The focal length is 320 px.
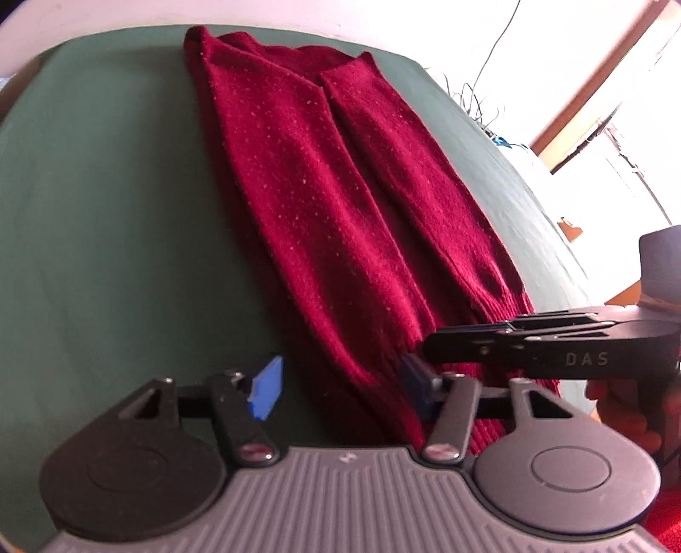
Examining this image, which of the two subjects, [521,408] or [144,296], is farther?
[144,296]

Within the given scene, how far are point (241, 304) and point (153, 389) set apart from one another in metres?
0.091

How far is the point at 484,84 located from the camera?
785 mm

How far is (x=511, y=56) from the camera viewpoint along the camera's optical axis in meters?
0.694

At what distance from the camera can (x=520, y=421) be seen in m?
0.064

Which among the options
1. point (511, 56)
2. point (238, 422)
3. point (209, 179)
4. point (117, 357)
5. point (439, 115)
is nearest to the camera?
point (238, 422)

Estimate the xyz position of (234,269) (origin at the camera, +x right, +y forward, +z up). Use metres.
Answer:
(-0.070, 0.175, 0.010)

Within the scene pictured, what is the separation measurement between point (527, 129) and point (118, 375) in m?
1.491

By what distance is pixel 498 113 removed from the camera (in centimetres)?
93.9

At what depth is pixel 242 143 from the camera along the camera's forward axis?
0.210m

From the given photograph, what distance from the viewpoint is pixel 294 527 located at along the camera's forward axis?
3.9cm

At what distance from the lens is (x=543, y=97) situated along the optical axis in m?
0.907

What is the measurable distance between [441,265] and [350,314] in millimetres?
97

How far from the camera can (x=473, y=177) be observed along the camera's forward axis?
0.380 meters

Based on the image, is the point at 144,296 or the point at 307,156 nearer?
the point at 144,296

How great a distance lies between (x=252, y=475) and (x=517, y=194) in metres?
0.501

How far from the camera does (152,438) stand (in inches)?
2.14

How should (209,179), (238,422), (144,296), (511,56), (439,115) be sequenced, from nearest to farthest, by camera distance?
1. (238,422)
2. (144,296)
3. (209,179)
4. (439,115)
5. (511,56)

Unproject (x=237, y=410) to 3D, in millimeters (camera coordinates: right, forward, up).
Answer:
(-31, 74, -33)

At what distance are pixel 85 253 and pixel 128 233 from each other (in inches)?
1.25

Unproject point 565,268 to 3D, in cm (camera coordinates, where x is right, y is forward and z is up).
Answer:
(30.8, 38.2, 2.6)

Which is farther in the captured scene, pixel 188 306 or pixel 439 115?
pixel 439 115

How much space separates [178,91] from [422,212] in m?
0.278
